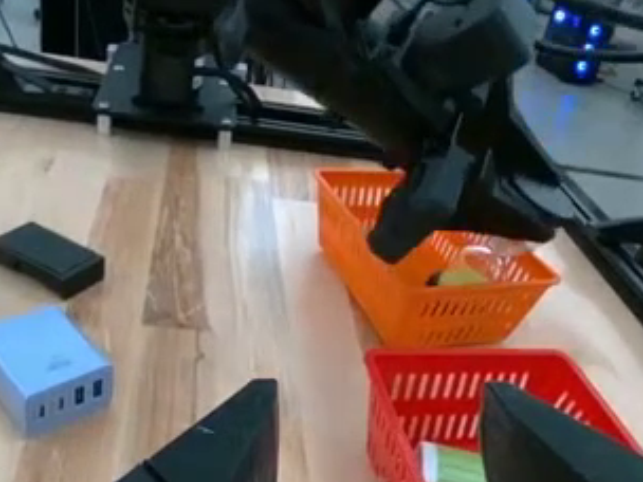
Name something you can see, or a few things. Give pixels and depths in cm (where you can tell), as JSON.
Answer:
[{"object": "blue block", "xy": [45, 373], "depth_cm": 31.0}, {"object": "red basket", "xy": [485, 461]}, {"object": "black block", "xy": [45, 258], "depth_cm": 40.9}, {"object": "orange basket", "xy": [453, 277]}]

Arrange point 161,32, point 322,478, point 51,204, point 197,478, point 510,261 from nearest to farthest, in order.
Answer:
point 197,478, point 322,478, point 510,261, point 51,204, point 161,32

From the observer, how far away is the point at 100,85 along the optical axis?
0.655m

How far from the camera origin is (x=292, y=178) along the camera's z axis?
60.9 cm

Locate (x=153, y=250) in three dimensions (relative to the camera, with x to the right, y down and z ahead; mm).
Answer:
(-114, 7, 467)

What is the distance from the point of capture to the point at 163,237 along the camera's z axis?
483 millimetres

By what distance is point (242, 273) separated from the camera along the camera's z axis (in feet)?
1.516

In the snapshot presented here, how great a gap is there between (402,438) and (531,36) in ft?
0.682

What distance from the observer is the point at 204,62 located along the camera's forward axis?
64.8 cm

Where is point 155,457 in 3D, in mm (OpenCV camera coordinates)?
(-19, 24, 75)

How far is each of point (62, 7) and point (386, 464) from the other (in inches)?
37.29

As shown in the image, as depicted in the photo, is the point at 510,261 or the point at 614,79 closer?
the point at 510,261

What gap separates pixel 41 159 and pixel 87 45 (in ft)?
1.929

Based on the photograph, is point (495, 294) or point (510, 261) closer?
point (495, 294)

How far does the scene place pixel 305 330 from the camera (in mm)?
421

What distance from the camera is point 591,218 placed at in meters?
0.618

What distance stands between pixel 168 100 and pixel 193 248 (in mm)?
210

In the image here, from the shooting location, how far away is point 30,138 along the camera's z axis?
577 mm
